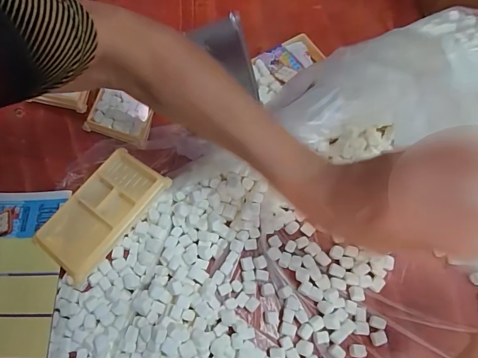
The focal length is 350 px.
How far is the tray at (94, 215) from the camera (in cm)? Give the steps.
Endpoints: (144, 164), (55, 262)
Real span ≈ 13.8 cm
Span in the image = √((144 - 55)² + (262 - 164)²) = 132 px
Depth = focal length × real span / span in the image = 350 × 13.8 / 132 = 36.6 cm
